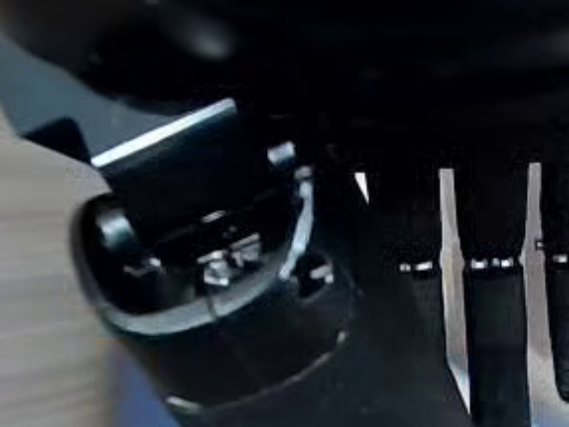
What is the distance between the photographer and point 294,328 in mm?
57

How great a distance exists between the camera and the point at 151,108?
0.203 ft

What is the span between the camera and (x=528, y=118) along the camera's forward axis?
0.058m

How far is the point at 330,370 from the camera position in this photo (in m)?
0.059

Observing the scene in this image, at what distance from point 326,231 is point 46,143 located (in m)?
0.028

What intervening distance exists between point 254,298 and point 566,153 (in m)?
0.042

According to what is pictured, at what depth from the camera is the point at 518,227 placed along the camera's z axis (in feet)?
0.407

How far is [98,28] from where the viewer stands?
0.057m

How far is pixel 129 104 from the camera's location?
6.2cm

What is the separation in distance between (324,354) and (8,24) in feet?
0.131

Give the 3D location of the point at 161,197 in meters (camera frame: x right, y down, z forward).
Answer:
(-0.011, -0.001, 0.061)

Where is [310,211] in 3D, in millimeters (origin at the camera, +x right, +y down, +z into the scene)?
(2, 0, 58)

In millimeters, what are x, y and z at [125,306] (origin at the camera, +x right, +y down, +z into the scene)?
(-15, 9, 60)

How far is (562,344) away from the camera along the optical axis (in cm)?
12.3

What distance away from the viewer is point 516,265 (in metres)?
0.128

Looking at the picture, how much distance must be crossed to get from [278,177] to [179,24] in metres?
0.015
